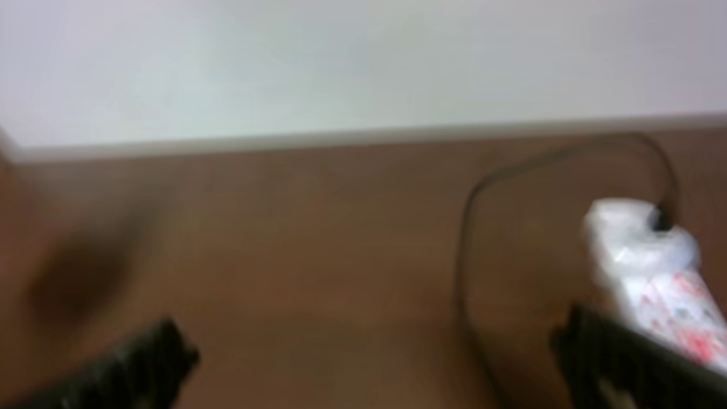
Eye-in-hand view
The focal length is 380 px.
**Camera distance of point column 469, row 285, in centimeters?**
38.1 cm

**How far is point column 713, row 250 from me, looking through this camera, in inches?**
14.3 in

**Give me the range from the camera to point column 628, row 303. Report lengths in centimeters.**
32.0 cm

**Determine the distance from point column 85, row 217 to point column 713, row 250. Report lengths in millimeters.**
834 mm

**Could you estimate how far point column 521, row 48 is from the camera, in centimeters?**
51.0 cm

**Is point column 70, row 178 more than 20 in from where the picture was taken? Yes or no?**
yes

